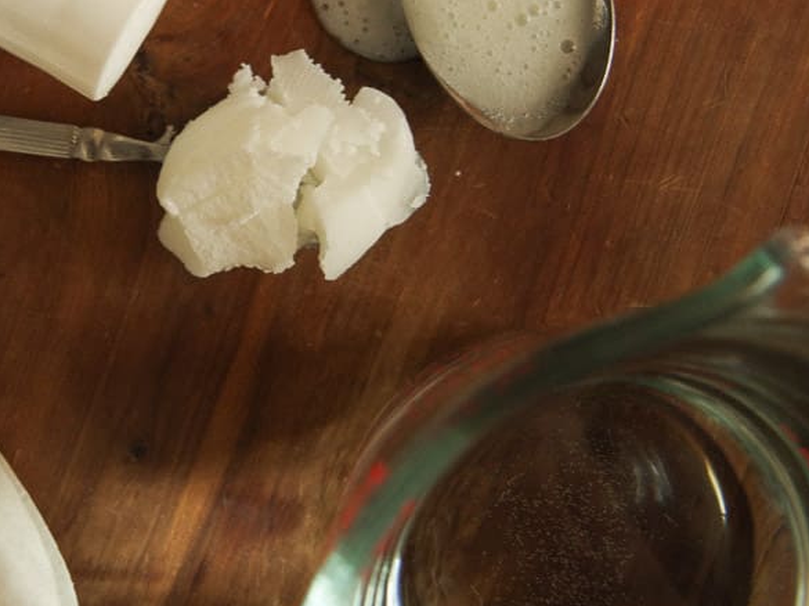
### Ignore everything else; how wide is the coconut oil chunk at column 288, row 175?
2 inches

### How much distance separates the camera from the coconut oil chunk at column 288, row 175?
11 inches

